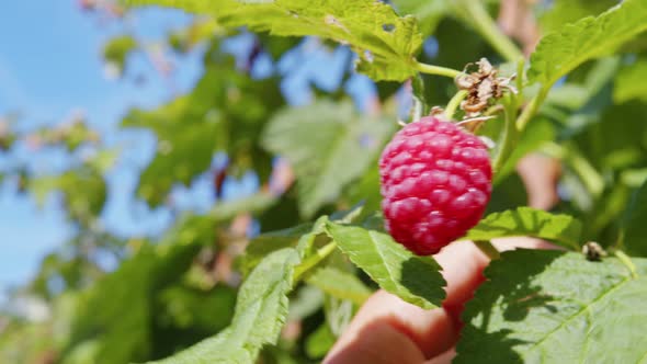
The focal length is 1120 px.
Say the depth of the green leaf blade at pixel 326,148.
354 millimeters.
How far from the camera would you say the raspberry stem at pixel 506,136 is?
196 millimeters.
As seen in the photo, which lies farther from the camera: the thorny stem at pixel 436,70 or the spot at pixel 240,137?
The spot at pixel 240,137.
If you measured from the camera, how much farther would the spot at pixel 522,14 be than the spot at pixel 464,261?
277 millimeters.
